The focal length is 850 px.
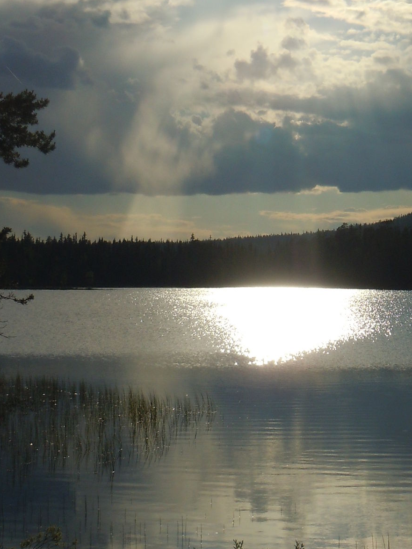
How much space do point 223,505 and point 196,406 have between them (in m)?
15.1

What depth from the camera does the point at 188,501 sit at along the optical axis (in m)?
20.1

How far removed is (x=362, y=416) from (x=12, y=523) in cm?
1778

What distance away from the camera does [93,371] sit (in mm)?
45881

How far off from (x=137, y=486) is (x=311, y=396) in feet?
58.5

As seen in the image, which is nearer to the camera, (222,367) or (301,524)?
(301,524)

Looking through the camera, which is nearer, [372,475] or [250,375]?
[372,475]

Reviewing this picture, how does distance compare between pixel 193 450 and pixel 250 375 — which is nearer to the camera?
pixel 193 450

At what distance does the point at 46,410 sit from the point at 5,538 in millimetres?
16345

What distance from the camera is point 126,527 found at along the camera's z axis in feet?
57.9

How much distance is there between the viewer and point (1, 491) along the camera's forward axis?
68.3 ft

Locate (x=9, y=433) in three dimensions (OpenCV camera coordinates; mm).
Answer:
(-6297, 5022, 28629)

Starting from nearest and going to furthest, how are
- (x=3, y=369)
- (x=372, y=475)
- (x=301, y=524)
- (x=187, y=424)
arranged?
(x=301, y=524), (x=372, y=475), (x=187, y=424), (x=3, y=369)

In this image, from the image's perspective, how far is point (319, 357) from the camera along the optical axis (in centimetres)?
5637

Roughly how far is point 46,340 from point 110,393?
31114 mm

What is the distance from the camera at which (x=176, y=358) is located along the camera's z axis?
54.1 metres

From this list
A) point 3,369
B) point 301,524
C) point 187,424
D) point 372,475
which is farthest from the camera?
point 3,369

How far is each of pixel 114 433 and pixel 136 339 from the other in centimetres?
3898

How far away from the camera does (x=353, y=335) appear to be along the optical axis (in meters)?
74.8

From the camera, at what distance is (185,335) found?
74660 millimetres

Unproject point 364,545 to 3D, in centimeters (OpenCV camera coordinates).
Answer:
(303, 508, 1662)

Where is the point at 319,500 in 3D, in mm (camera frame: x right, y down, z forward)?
(2654, 5158, 20192)

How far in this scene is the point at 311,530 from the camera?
691 inches
